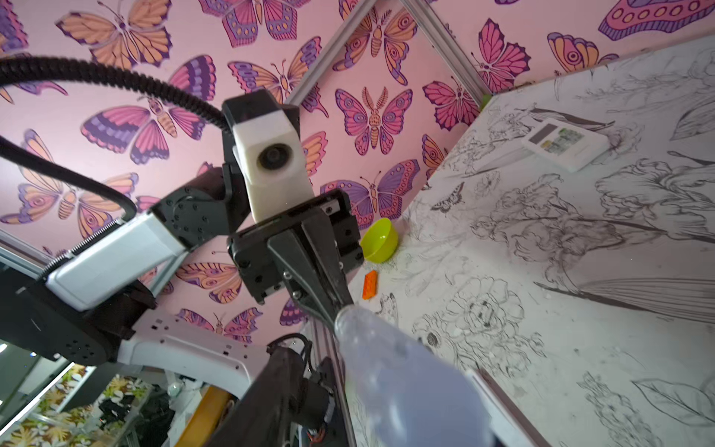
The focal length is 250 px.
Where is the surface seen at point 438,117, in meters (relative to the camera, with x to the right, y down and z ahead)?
(0.252, -0.270, 0.723)

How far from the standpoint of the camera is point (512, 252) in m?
0.36

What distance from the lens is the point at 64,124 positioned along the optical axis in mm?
548

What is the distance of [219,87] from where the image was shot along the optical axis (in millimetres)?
594

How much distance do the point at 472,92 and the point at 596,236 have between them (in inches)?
21.95

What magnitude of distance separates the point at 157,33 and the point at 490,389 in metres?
0.85

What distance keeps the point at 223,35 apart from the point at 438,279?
0.68 m

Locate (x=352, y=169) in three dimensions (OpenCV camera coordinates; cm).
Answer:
(0.2, -12.5, 69.8)

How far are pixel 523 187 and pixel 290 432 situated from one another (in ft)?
1.78

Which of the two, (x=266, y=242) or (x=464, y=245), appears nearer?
(x=266, y=242)

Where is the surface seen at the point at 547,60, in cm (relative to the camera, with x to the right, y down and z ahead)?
(41.5, -31.0, 53.1)

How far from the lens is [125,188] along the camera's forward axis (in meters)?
0.59

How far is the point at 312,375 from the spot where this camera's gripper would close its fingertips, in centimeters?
52.6

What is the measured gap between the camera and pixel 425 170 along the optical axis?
74.6 cm

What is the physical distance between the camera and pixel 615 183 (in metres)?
0.31

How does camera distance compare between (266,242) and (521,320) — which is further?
(521,320)

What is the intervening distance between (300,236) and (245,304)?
62.5 cm

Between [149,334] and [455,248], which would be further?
[455,248]

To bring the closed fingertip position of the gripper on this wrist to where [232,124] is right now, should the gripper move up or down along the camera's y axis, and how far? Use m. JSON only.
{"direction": "up", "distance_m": 0.097}

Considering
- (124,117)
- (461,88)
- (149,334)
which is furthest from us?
(461,88)

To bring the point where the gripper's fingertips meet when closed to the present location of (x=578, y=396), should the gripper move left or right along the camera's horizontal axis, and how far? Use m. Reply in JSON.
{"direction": "right", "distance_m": 0.206}

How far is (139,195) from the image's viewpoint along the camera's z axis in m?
0.60

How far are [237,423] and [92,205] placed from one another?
78.4 cm

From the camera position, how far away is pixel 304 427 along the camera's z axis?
42.3 centimetres

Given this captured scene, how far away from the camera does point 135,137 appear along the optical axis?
1.899 ft

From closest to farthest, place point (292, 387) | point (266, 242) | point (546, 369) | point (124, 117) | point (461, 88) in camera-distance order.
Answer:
point (266, 242)
point (546, 369)
point (292, 387)
point (124, 117)
point (461, 88)

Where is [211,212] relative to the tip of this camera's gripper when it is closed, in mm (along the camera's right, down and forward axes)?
(-136, -55, 152)
